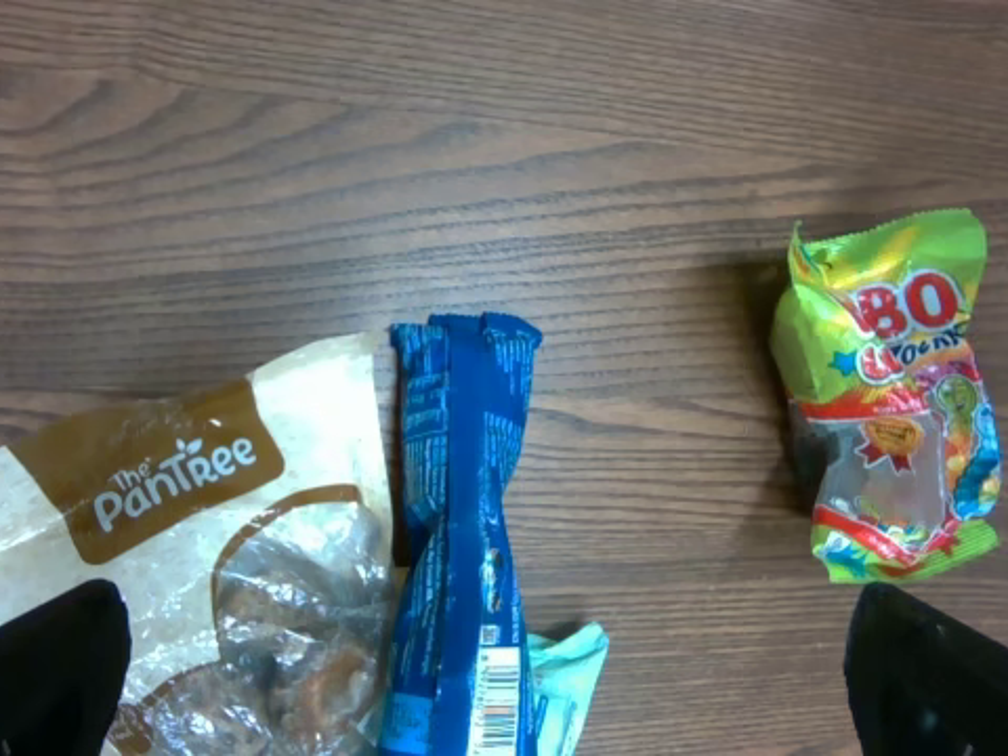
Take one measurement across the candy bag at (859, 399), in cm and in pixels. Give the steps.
True size ≈ 7.9 cm
Edge pixels: (792, 404), (983, 390)
Size in the image = √((983 - 792)² + (404 - 390)²) = 192 px
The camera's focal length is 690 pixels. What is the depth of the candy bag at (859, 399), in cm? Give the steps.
Distance = focal length · true size / size in the image = 690 · 7.9 / 192 = 28.4 cm
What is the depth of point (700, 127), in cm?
32.5
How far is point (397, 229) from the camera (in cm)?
28.8
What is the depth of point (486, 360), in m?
0.262
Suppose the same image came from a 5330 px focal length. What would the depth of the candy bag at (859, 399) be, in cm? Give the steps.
Distance = focal length · true size / size in the image = 5330 · 7.9 / 192 = 219.3 cm
